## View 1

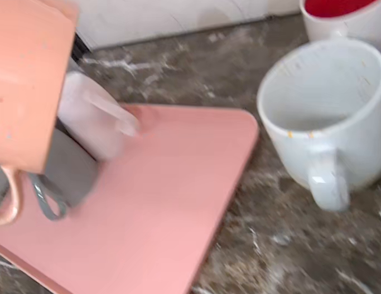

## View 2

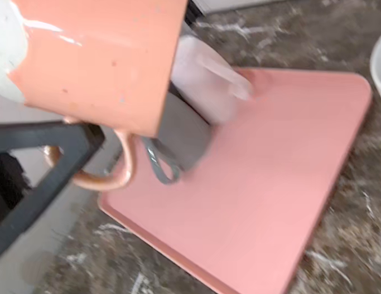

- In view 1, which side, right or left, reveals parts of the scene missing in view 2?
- right
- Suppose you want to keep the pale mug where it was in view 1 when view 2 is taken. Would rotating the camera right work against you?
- no
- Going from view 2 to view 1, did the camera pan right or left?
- right
